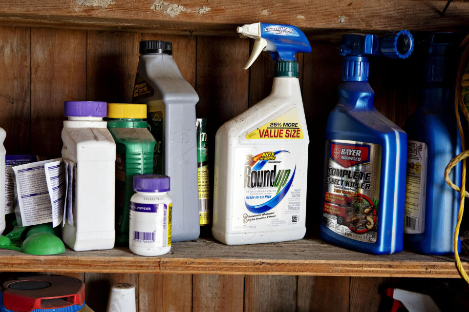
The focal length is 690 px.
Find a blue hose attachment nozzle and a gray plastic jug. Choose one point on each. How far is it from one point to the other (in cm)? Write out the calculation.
Blue hose attachment nozzle: pixel (372, 47), depth ~ 91.3 cm
Gray plastic jug: pixel (171, 130), depth ~ 87.7 cm
Gap in the image plane ~ 28.5 cm
Depth gap = 91.3 - 87.7 = 3.6 cm
Total distance = sqrt(gap in the image plane**2 + depth gap**2) = sqrt(28.5**2 + 3.6**2) = 28.7 cm
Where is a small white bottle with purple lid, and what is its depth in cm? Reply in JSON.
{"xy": [88, 177], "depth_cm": 83.0}
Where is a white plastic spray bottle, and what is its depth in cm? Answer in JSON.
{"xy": [265, 151], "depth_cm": 90.8}
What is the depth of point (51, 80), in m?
1.00
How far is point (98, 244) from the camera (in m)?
0.85
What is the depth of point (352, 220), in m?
0.90
